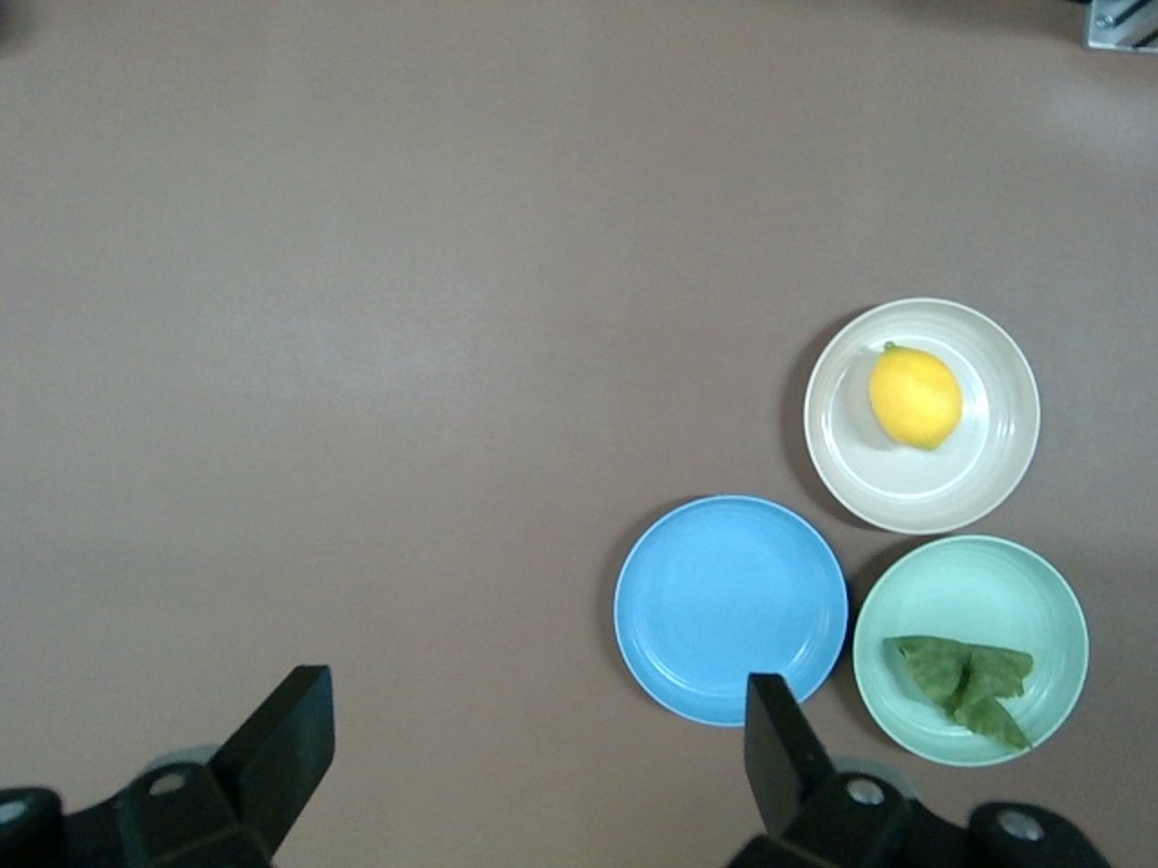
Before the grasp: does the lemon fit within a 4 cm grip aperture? nope
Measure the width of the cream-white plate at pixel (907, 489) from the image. 20 cm
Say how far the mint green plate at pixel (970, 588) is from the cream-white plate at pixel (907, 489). 10 cm
